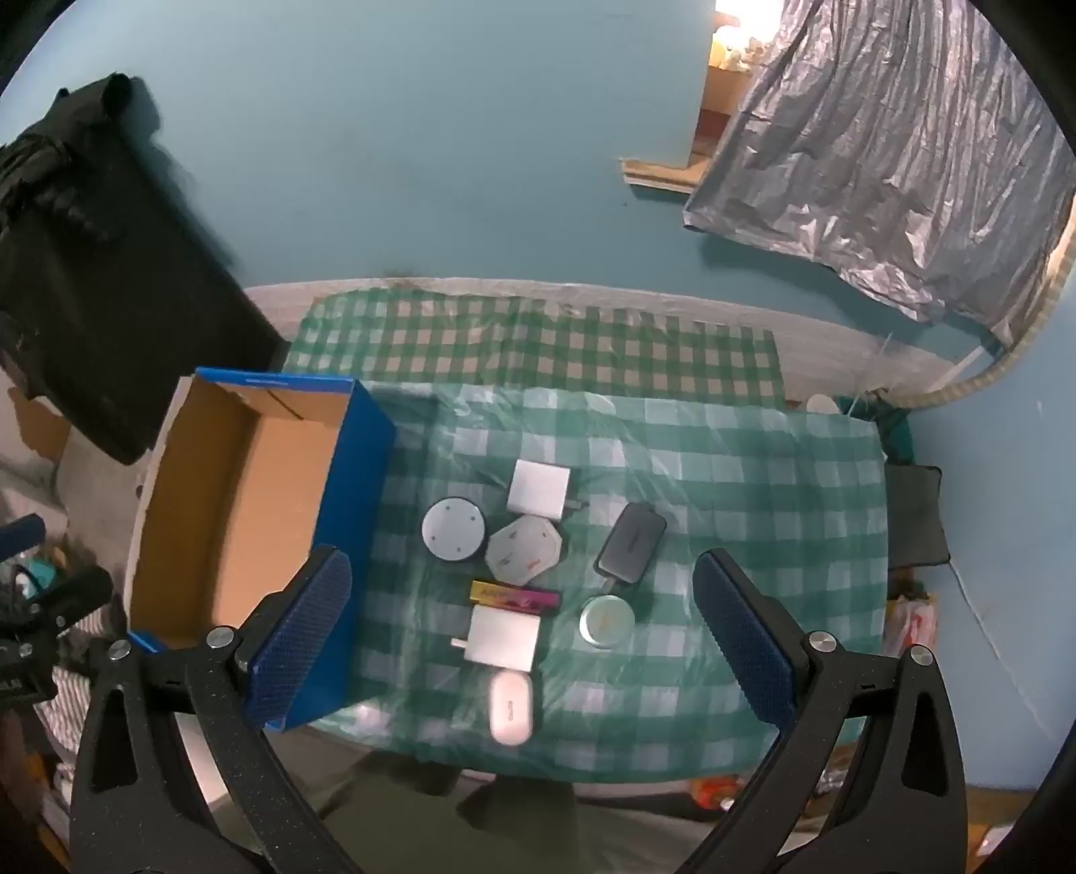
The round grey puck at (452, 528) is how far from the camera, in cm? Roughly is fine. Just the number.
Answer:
36
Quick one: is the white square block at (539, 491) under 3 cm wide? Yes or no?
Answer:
no
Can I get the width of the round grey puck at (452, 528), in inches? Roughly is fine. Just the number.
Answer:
2
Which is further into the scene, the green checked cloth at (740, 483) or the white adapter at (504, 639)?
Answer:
green checked cloth
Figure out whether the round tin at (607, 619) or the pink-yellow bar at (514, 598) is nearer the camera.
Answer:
round tin
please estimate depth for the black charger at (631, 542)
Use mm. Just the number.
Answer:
335
